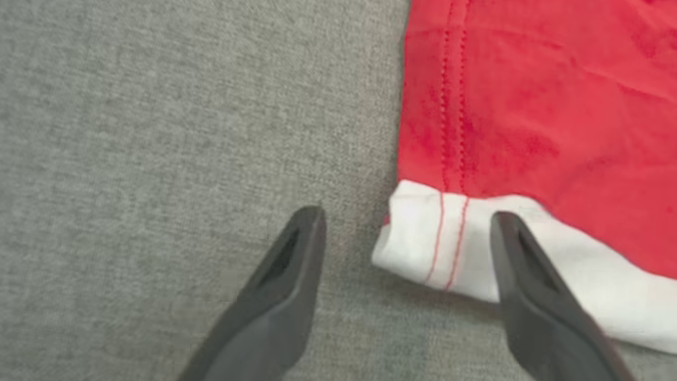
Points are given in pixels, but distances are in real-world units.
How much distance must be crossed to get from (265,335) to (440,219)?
5.1 cm

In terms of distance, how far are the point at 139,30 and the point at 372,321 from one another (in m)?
0.087

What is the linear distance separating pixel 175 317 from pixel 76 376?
0.068ft

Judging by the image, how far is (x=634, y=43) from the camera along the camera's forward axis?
16.2 cm

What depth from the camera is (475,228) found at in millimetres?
111

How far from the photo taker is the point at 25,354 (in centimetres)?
9.7

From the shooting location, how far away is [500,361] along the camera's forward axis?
124 mm

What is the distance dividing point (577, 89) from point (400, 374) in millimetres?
96

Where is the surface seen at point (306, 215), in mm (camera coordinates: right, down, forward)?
(-6, 5, 99)

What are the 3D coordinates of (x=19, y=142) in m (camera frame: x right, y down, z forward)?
(-0.064, -0.010, 0.103)

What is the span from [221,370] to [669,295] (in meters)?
0.129

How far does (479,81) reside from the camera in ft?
0.408

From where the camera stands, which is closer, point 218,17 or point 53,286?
point 53,286

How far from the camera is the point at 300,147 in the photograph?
119 mm

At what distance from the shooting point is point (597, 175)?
14.3 cm

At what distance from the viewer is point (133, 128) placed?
0.110 metres

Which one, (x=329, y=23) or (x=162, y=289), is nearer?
(x=162, y=289)

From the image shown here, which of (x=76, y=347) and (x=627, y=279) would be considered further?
(x=627, y=279)

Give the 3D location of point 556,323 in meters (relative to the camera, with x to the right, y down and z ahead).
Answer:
(0.034, 0.021, 0.072)

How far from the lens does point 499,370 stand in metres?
0.123
